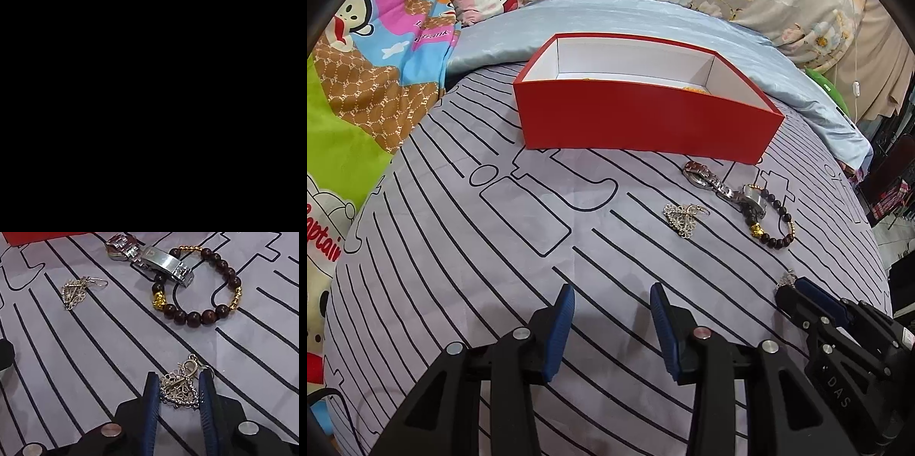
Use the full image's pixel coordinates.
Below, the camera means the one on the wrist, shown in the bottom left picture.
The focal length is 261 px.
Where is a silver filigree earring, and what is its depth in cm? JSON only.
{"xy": [179, 391], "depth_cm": 12.7}
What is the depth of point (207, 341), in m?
0.141
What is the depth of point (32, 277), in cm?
19.9
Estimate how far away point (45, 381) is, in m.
0.142
